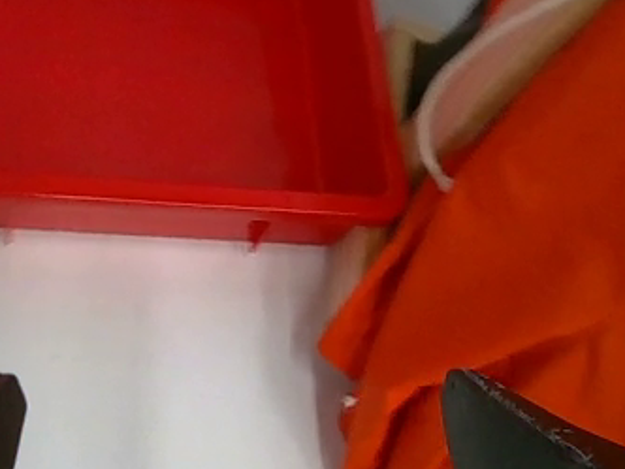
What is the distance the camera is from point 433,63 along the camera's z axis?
19.61 inches

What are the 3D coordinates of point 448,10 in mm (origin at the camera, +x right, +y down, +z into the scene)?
(109, -183, 631)

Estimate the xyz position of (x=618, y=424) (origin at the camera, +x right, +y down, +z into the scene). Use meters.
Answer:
(0.126, 0.079, 0.311)

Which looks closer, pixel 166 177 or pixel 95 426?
pixel 95 426

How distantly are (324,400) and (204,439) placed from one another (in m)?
0.077

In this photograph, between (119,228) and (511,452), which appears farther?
(119,228)

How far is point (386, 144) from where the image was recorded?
43.0 centimetres

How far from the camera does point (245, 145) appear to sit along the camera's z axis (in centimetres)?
48.2

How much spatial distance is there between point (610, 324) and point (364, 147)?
0.186 metres

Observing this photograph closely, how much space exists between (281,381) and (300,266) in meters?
0.076

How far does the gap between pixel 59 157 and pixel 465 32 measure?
0.260 metres

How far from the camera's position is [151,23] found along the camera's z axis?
49.8 cm

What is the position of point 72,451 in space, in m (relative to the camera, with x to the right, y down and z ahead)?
(-0.125, 0.112, 0.363)

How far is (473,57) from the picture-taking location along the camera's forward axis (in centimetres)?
36.2

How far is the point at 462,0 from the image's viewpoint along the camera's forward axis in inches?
25.28

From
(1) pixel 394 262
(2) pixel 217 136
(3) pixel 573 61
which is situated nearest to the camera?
(3) pixel 573 61

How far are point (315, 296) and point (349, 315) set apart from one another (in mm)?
60

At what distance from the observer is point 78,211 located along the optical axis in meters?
0.382

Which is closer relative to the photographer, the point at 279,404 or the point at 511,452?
the point at 511,452

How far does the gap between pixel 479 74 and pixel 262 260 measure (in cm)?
16.8

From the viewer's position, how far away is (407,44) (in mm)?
511

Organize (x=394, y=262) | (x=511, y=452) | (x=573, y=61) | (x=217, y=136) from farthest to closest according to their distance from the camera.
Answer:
1. (x=217, y=136)
2. (x=394, y=262)
3. (x=573, y=61)
4. (x=511, y=452)

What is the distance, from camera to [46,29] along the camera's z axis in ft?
1.528
